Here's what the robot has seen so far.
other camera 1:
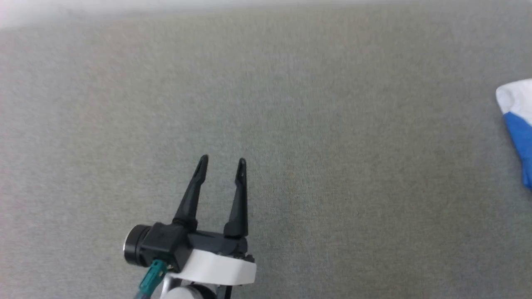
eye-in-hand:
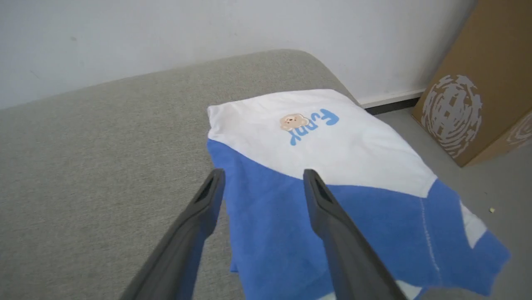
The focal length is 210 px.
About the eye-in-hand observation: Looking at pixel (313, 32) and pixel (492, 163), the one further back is pixel (492, 163).
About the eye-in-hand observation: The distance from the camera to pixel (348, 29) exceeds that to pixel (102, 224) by 0.334 metres.
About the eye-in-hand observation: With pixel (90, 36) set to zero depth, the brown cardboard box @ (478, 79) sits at 0.109 metres.
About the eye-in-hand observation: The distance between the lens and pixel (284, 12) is 0.437 metres.
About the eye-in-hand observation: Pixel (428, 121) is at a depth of 0.686 metres.
